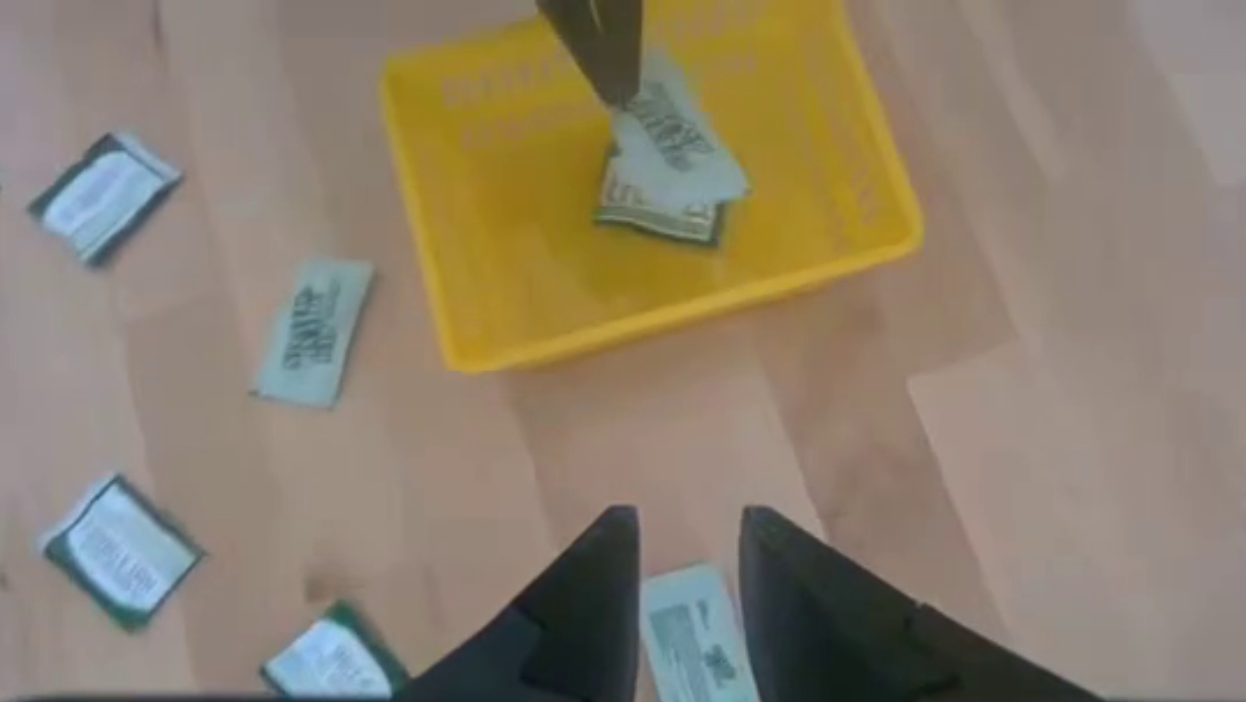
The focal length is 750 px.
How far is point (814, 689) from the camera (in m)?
0.078
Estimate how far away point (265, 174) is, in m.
0.304
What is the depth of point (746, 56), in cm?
27.9
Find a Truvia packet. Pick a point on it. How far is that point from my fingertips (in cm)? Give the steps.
Where the fingertips would meet: pixel (680, 542), depth ≈ 10.9 cm
Truvia packet: pixel (116, 184), depth ≈ 30.5 cm
Forward = object depth − fingertip depth = 30.5 − 10.9 = 19.6 cm
Right of the fingertips ≈ -21.3 cm
Down from the fingertips ≈ -11.4 cm
Total distance = √(forward² + right² + down²) = √(19.6² + (-21.3)² + (-11.4)²) = 31.1 cm
